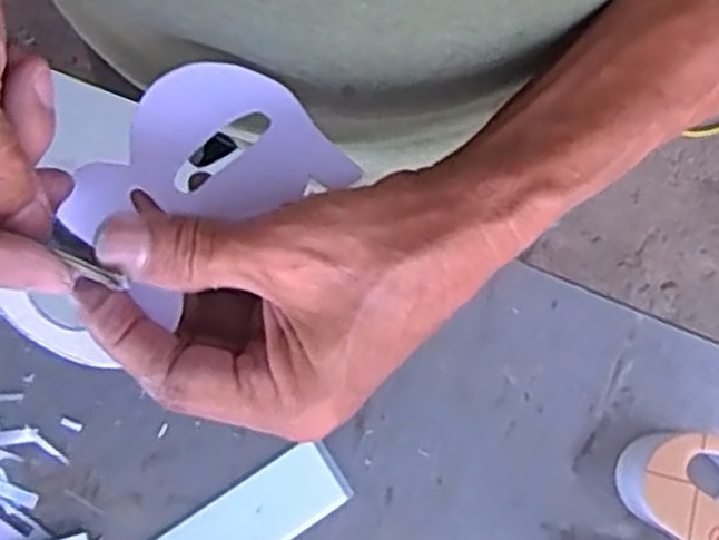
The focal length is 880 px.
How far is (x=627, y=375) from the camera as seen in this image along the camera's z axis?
0.50m

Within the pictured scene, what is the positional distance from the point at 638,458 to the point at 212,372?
293 mm

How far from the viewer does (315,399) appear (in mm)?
278

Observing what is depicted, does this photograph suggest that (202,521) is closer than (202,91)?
No

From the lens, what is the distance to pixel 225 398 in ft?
0.92

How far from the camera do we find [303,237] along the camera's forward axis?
26.7 cm

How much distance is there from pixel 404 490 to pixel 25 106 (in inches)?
11.93

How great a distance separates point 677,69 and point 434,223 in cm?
9.9

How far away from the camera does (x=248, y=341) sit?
1.038 ft

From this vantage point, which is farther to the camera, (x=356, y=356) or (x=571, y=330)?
(x=571, y=330)

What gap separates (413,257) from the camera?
27.0 centimetres

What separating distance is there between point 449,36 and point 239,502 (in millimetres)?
295

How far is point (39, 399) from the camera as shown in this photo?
49.2cm

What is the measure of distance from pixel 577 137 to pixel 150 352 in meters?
0.15

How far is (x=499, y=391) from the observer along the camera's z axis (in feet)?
1.64

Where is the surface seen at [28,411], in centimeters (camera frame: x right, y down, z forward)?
(-18.4, 7.8, 49.0)

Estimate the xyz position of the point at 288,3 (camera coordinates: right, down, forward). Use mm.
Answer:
(-23, -87, 280)

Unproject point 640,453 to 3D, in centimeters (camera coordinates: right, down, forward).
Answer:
(15.0, 9.8, 48.9)

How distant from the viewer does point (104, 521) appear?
482 mm

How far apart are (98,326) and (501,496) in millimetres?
277
